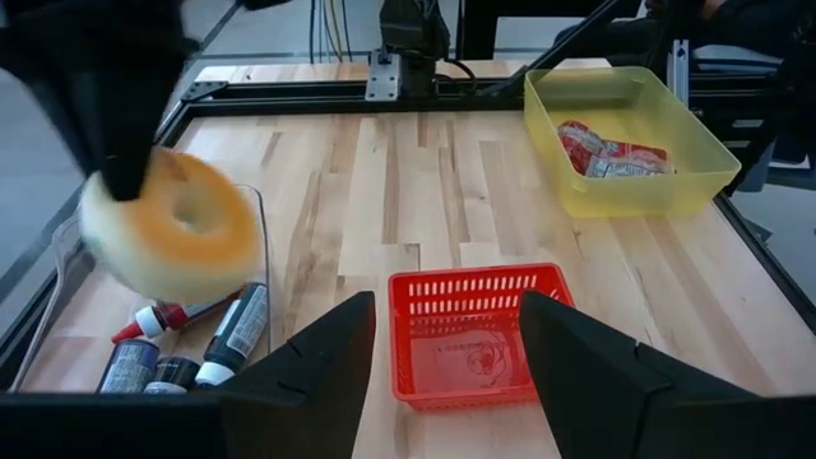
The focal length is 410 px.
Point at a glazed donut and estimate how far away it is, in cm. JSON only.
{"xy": [174, 240], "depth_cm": 18.5}
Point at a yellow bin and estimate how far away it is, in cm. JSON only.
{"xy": [616, 100], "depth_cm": 65.7}
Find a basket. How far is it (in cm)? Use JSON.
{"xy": [460, 369], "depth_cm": 35.9}
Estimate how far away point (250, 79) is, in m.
0.732
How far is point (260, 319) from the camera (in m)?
0.372
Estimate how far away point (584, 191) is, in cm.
45.7
